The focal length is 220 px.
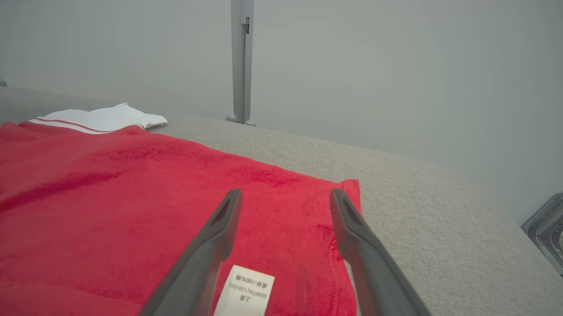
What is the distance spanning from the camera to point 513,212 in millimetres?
628

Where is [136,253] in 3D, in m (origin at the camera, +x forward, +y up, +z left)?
(0.140, -0.051, 0.095)

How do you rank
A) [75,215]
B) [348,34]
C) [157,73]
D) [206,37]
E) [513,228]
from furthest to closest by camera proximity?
[157,73]
[206,37]
[348,34]
[513,228]
[75,215]

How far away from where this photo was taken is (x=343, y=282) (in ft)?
0.46

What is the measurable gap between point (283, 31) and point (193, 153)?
0.44m

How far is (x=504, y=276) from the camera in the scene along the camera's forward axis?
0.585 ft

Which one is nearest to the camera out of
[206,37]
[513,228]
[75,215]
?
[75,215]

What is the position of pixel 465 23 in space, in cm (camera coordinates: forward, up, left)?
(42.4, 31.5, -38.1)

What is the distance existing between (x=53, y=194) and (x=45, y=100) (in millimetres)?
308

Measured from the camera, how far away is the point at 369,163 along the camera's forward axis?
0.998 feet

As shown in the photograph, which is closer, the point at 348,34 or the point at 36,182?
the point at 36,182

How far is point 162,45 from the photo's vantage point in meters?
0.59

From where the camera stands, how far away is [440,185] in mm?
284

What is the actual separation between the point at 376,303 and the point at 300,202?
0.456 feet

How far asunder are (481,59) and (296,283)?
62.2cm

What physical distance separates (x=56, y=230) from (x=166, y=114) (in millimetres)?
240

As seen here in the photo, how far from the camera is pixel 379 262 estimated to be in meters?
0.07

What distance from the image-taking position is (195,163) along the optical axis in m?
0.22

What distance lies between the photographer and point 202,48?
577 mm

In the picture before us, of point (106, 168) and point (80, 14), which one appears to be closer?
point (106, 168)

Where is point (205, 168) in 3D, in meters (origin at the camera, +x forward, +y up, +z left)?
(0.215, 0.008, 0.076)

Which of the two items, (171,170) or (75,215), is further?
(171,170)

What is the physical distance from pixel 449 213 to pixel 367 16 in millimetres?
446
